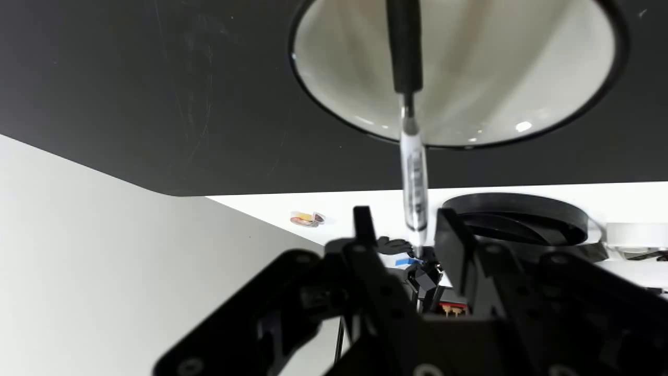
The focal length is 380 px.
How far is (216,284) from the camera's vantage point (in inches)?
39.44

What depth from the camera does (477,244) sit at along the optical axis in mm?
133

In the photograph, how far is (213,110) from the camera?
0.389 metres

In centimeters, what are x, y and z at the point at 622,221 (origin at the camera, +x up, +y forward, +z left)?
(-4.2, 52.0, -38.7)

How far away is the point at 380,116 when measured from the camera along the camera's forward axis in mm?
163

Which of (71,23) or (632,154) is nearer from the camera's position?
(71,23)

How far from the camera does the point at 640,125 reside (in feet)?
0.911

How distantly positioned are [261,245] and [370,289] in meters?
1.045

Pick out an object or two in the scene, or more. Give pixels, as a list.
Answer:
- thin pen (415, 172)

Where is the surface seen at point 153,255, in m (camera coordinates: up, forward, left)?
(-0.149, 0.874, 0.419)

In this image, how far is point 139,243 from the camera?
2.800ft

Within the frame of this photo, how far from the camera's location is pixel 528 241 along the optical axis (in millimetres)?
515

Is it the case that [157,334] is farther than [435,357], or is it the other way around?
[157,334]

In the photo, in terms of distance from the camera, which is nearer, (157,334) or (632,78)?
(632,78)

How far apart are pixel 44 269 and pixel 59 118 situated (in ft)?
1.278

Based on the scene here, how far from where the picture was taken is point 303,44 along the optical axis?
128 millimetres

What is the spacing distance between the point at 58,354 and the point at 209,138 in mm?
607

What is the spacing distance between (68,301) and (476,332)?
887 mm
